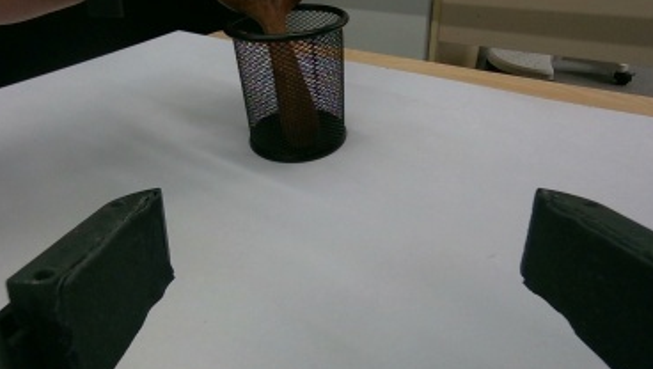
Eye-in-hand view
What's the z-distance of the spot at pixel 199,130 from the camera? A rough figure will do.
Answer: Approximately 0.35 m.
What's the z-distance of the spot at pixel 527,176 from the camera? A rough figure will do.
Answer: Approximately 0.27 m.
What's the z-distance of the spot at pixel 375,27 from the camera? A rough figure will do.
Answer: Approximately 1.54 m.
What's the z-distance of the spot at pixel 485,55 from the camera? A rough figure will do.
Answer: Approximately 1.95 m.
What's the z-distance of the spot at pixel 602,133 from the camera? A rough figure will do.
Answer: Approximately 0.31 m.
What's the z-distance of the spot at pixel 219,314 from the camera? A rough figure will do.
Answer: Approximately 0.19 m.
